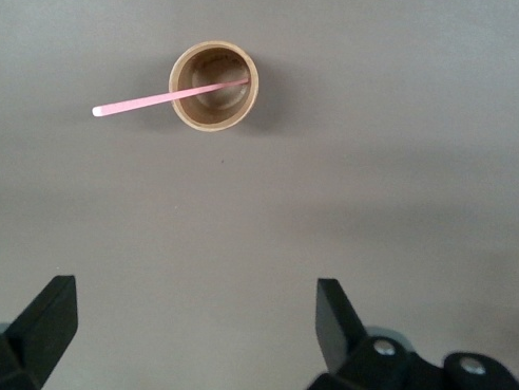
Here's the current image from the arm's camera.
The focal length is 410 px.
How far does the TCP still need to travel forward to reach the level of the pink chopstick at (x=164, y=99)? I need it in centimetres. Close to 21cm.
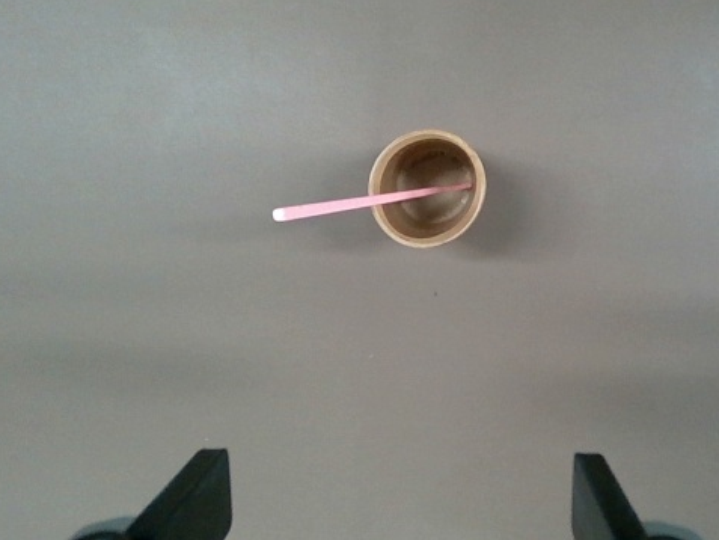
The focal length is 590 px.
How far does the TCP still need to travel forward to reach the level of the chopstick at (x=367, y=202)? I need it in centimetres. Close to 25cm.
